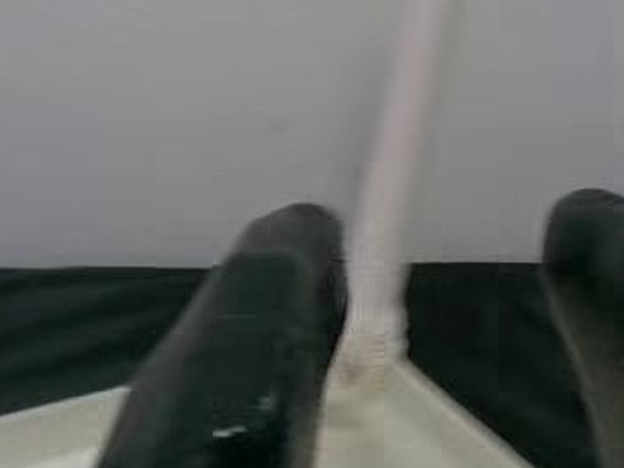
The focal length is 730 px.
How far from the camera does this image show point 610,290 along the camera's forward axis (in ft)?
0.243

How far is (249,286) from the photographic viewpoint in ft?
0.239

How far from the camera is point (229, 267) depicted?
7.7cm

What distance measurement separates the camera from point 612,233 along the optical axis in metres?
0.080

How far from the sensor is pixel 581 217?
9.0cm

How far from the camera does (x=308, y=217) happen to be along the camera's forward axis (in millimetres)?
89
